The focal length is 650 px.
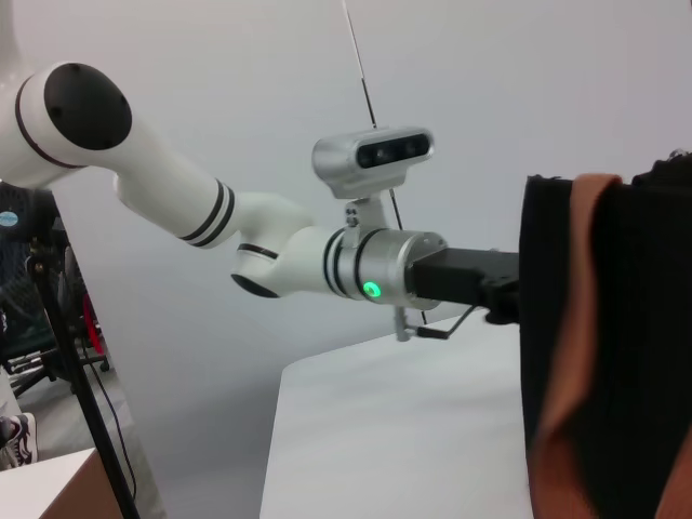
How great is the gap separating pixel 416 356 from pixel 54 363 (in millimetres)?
2581

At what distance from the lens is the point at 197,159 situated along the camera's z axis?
82.1 cm

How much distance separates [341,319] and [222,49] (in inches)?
14.78

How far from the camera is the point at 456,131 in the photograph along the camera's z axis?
0.827m

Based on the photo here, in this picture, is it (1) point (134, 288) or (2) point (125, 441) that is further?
(2) point (125, 441)

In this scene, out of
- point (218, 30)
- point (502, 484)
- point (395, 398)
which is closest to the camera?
point (502, 484)

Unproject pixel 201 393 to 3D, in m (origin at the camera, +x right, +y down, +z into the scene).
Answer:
(-0.208, 0.181, 0.901)

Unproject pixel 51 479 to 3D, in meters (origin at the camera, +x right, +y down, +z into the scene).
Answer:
(-0.462, 0.334, 1.011)

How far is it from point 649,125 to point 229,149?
529 millimetres

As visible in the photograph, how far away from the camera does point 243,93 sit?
2.656ft

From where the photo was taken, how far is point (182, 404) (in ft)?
2.967

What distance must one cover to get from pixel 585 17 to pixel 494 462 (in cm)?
56.8

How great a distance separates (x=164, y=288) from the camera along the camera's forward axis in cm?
87.4

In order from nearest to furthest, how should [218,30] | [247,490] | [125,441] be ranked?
[218,30], [247,490], [125,441]

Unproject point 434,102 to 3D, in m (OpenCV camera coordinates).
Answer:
(0.101, -0.199, 0.820)

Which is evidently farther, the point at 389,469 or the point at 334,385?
the point at 334,385

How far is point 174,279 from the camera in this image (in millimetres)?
872

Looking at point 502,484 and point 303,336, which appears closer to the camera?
point 502,484

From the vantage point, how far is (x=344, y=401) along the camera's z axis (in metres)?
0.716

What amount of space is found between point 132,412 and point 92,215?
0.274 m

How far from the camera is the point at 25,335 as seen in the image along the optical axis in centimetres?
260.3

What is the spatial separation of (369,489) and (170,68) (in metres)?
0.551

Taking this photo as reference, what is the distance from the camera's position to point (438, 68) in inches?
32.03
